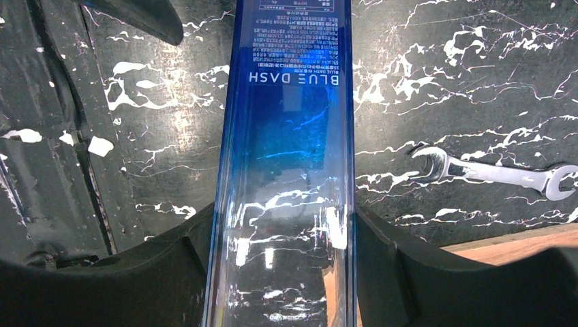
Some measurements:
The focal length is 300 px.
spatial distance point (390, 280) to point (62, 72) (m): 0.296
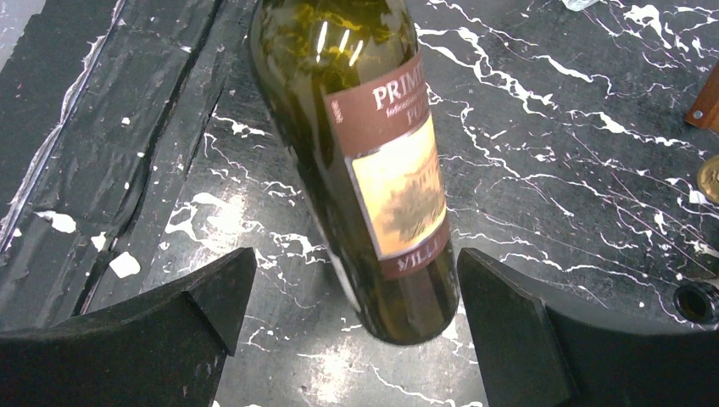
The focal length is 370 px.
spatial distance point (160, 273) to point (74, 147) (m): 0.121
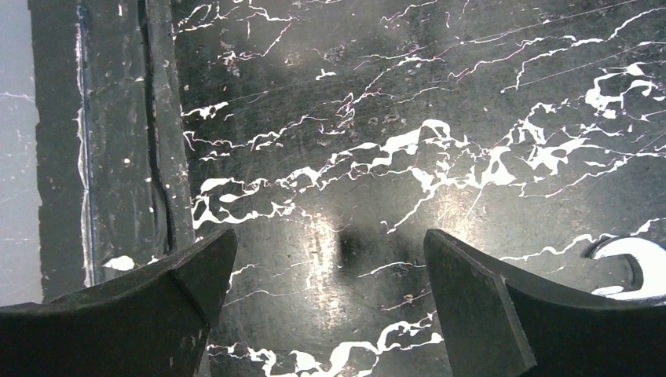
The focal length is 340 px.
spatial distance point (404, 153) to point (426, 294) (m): 0.103
